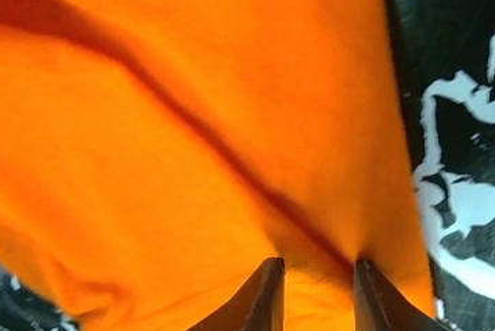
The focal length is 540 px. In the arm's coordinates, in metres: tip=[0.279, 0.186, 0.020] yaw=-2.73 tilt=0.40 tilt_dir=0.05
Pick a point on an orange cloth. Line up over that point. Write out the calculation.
Orange cloth: pixel (134, 69)
Where the gripper would land: (324, 258)
Error right in the image ≈ -0.047 m
Error up in the image ≈ 0.051 m
Image right, in the arm's axes = (cos(yaw), sin(yaw)) = (cos(-2.73), sin(-2.73)) = (-0.916, -0.400)
Image up, in the arm's axes = (-sin(yaw), cos(yaw)) = (0.400, -0.916)
Move = error right * image right + error up * image up = -0.047 * (-0.916, -0.400) + 0.051 * (0.400, -0.916) = (0.063, -0.028) m
Goal = tip + move = (0.279, 0.186) + (0.063, -0.028) = (0.342, 0.158) m
Length of the move = sqrt(0.063^2 + (-0.028)^2) = 0.069 m
Lined up already (within 0.02 m)? 0.069 >= 0.02, so no
